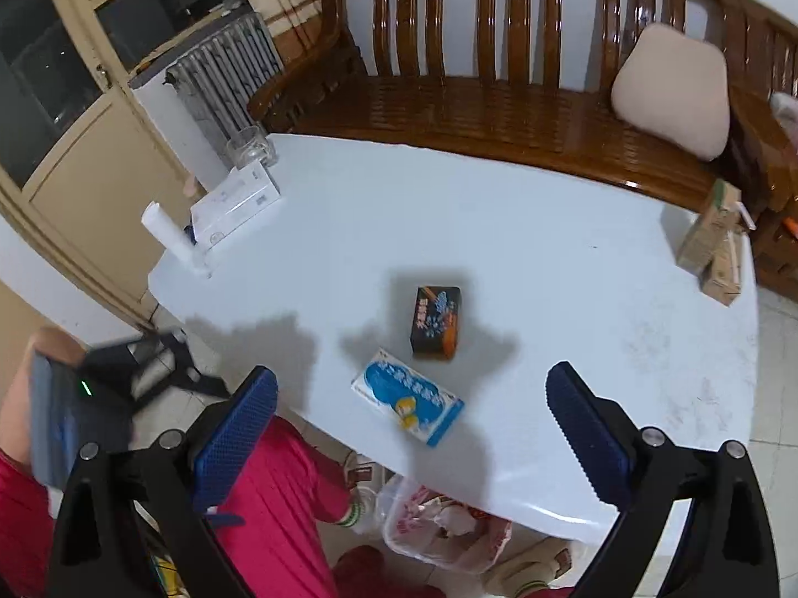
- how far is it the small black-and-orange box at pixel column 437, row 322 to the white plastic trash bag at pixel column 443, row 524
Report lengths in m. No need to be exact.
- Straight line: 0.57m.
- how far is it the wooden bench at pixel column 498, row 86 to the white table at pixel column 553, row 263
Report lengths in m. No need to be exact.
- Straight line: 0.99m.
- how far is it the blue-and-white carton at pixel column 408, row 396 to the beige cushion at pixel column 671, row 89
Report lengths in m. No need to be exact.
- Straight line: 1.09m.
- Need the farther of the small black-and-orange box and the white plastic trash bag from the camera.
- The white plastic trash bag.
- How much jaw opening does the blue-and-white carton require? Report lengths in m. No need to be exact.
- It measures about 0.06m.
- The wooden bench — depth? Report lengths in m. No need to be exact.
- Looks like 1.12m.
